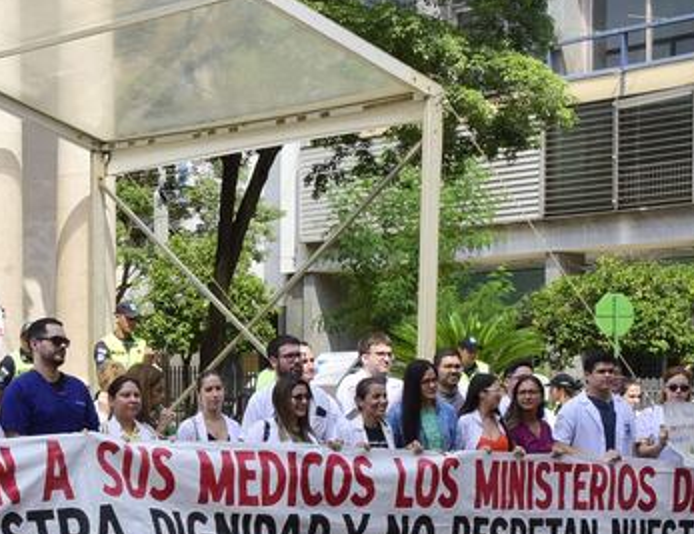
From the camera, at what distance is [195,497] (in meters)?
10.9

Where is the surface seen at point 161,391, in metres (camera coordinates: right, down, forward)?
(-1.22, 0.81, 12.65)

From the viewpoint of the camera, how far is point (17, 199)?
21991 millimetres

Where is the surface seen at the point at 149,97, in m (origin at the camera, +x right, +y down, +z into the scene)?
(-1.54, -1.33, 15.13)

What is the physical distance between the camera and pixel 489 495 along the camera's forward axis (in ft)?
40.3

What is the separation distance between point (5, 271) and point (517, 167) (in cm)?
2433

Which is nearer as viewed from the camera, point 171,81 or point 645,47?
point 171,81

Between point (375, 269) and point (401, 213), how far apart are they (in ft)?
5.35

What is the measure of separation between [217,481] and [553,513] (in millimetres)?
2669

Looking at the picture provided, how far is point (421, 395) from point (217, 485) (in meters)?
1.97

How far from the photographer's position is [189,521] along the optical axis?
10.9 m

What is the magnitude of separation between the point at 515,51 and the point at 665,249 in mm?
17031

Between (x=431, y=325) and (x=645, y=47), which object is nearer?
(x=431, y=325)

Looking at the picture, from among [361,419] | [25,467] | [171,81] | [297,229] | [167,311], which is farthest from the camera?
[297,229]

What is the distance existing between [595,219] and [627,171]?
4.84 feet

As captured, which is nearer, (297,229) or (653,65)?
(653,65)

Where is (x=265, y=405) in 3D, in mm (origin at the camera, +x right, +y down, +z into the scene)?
(-504, 851, 11950)

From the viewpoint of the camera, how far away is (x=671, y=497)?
1337 centimetres

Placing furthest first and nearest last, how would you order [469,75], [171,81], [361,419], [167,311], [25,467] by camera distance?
[167,311]
[469,75]
[171,81]
[361,419]
[25,467]

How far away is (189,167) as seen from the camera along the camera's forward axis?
40.7 m

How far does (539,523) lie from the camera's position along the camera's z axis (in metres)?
12.5

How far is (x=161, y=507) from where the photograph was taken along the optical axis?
10.7 meters

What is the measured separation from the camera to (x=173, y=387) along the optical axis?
3731cm
